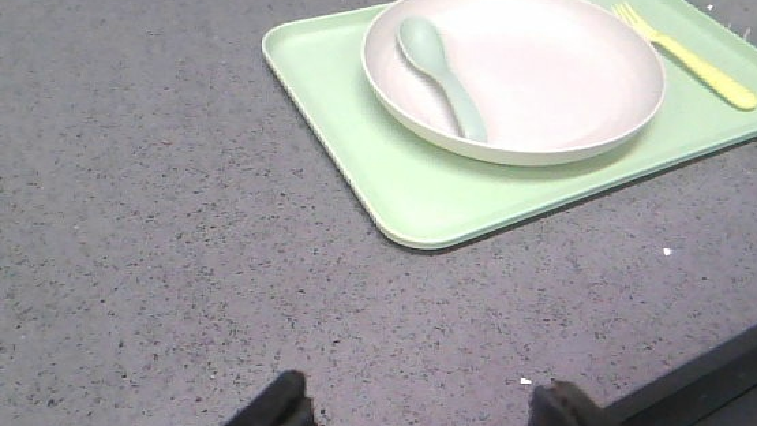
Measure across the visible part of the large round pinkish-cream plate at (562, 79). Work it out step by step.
Real size ≈ 21.6 cm
Opposite edges: (362, 46), (660, 102)
Apparent size = sqrt((660 - 362)^2 + (102 - 46)^2) = 303 px
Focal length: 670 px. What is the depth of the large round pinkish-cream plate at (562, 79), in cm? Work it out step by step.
Depth = focal length * real size / apparent size = 670 * 21.6 / 303 = 47.8 cm
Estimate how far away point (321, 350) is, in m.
0.349
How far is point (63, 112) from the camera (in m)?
0.463
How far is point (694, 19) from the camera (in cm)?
59.8
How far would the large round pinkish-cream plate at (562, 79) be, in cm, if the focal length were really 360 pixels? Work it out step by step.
Depth = focal length * real size / apparent size = 360 * 21.6 / 303 = 25.7 cm
